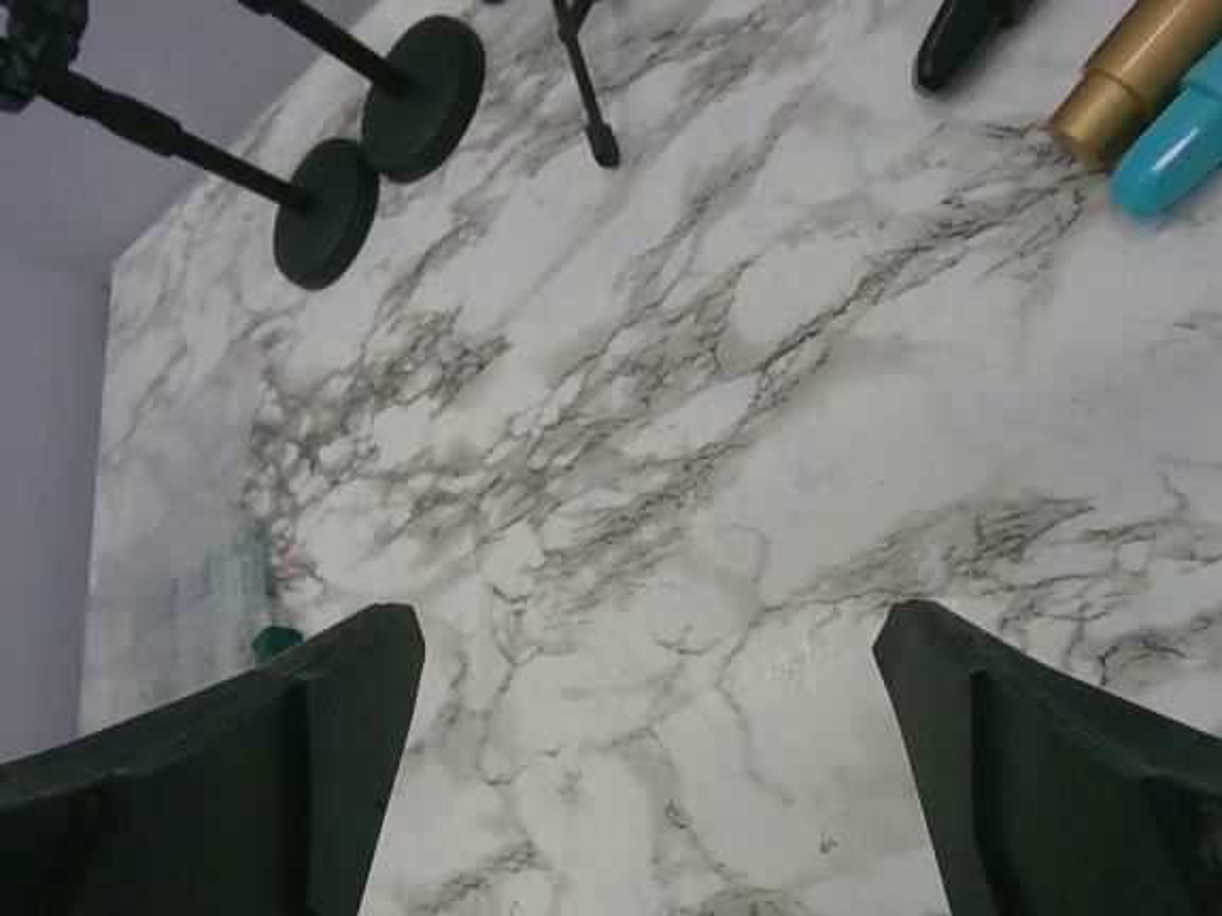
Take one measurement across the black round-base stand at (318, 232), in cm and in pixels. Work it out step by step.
Real size ≈ 10.4 cm
Endpoints: (297, 283), (356, 144)
Size in the image = √((356 − 297)² + (283 − 144)²) = 151 px
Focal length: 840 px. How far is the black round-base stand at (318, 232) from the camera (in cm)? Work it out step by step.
Depth = focal length × real size / size in the image = 840 × 10.4 / 151 = 57.9 cm
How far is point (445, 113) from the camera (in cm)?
51.0
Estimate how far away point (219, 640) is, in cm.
58.1
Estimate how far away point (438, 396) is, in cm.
48.9
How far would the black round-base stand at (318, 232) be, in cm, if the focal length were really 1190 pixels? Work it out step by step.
Depth = focal length × real size / size in the image = 1190 × 10.4 / 151 = 82.0 cm
